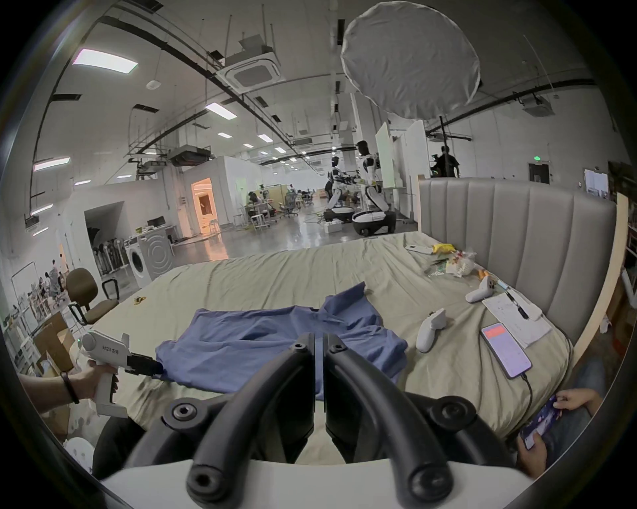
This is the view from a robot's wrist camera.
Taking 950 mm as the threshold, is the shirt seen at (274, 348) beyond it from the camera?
No
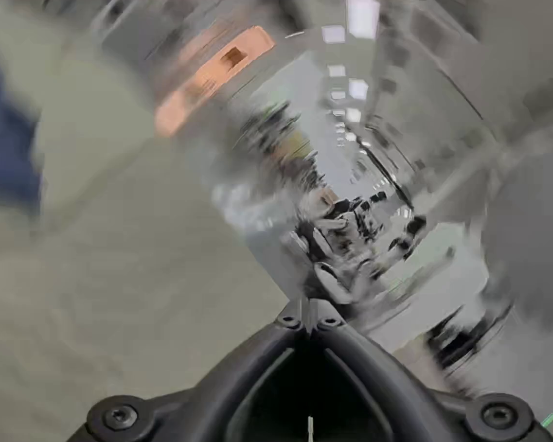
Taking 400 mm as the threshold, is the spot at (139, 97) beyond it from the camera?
Yes
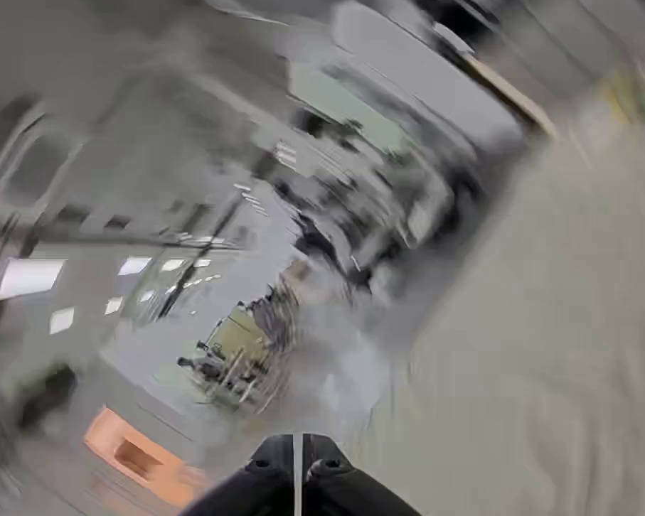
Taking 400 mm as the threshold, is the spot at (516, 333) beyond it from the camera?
Yes
